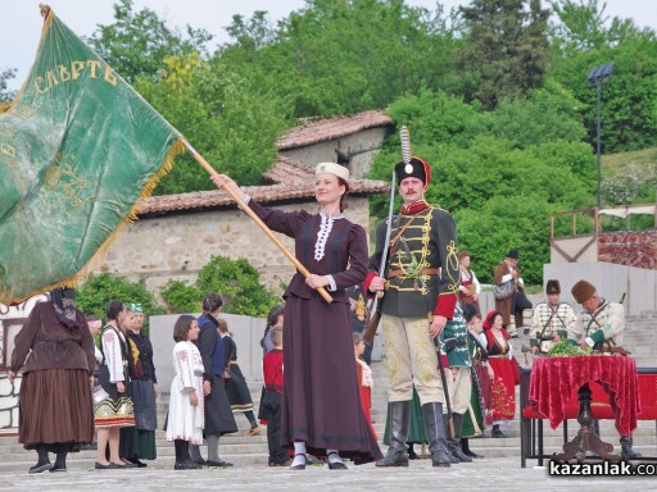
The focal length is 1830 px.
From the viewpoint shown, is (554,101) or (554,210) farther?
(554,101)

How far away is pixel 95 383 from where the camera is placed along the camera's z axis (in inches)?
644

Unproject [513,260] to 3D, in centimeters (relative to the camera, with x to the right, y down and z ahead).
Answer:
(315, 25, 3112)

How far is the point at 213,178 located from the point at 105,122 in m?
1.88

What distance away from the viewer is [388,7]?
76.6m

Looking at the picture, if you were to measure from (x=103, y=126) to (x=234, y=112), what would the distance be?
33488 mm

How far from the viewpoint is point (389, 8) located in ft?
249

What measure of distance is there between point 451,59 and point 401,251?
5687 cm

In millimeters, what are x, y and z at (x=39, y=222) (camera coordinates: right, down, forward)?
(-2119, -174, 13390)

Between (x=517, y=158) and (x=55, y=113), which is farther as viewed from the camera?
(x=517, y=158)

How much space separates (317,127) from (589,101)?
594 inches

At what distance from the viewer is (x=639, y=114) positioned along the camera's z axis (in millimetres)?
70838

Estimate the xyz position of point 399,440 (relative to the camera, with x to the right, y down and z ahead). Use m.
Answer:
(0.50, 1.36, 12.82)

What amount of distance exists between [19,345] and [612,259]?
3229 cm

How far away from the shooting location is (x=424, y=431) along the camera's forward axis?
15.2 m

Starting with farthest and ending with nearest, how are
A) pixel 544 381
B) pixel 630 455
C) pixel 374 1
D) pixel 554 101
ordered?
pixel 374 1 > pixel 554 101 > pixel 630 455 > pixel 544 381

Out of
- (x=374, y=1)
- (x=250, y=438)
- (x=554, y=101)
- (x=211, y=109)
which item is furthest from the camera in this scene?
(x=374, y=1)

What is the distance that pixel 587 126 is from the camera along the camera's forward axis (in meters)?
70.8

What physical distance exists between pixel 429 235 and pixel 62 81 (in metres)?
3.01

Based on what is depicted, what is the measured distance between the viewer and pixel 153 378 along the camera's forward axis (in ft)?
55.7

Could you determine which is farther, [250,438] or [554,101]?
[554,101]

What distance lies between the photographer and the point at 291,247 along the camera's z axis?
128 ft

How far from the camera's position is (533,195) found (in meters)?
50.6
